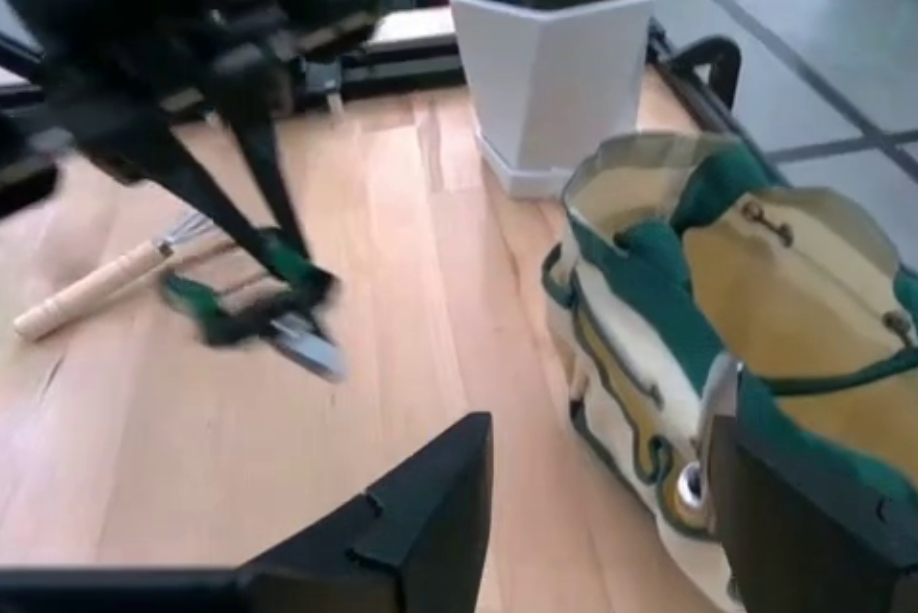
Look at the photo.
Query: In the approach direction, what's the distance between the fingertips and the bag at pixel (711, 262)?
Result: roughly 18.1 cm
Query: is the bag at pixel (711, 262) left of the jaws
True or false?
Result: false
